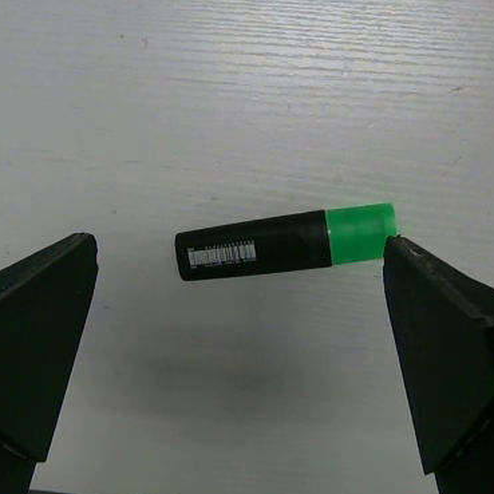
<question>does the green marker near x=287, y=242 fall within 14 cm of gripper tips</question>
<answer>Yes.</answer>
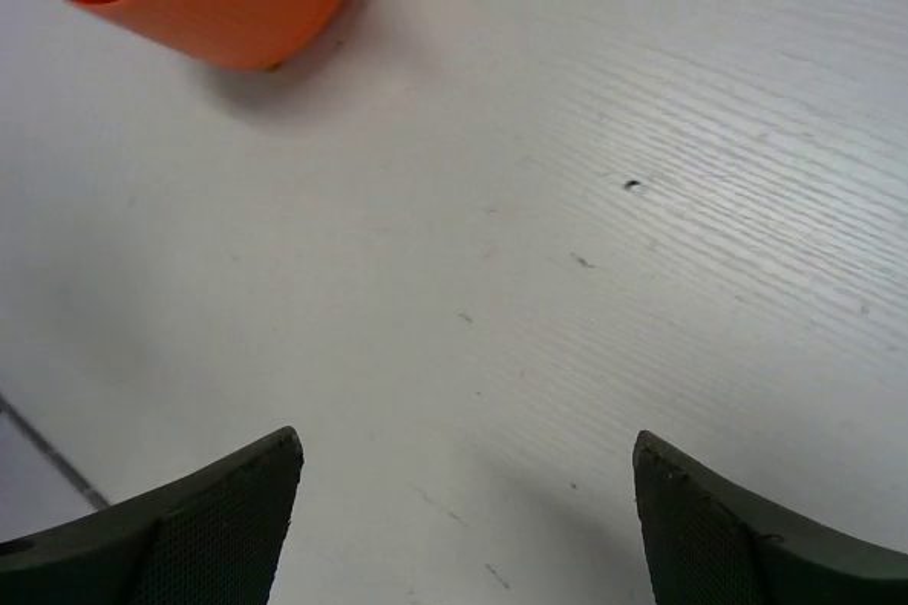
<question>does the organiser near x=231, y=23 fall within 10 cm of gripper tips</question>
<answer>No.</answer>
